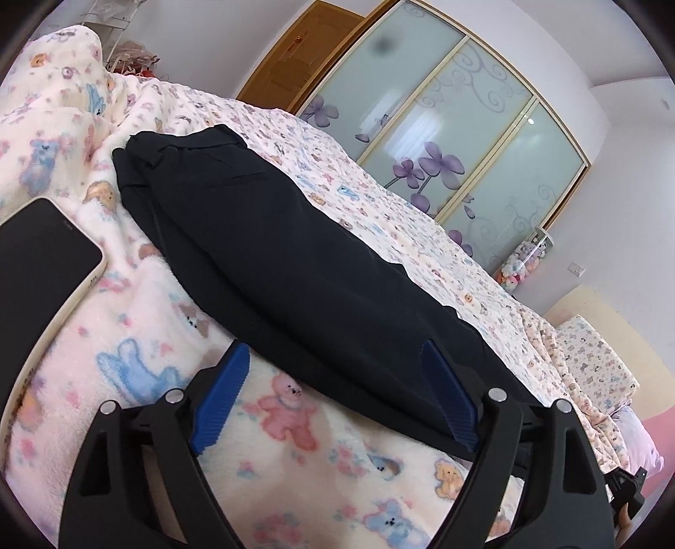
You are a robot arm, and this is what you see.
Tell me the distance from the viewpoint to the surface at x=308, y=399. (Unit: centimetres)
12.3 centimetres
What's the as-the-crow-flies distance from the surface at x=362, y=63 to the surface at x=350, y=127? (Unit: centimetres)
67.0 centimetres
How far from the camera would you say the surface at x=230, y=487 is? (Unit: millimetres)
64 millimetres
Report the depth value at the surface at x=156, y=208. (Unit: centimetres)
14.7 centimetres
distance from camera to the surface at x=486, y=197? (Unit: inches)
78.4 inches
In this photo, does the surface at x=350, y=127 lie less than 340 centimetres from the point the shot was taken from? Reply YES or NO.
YES
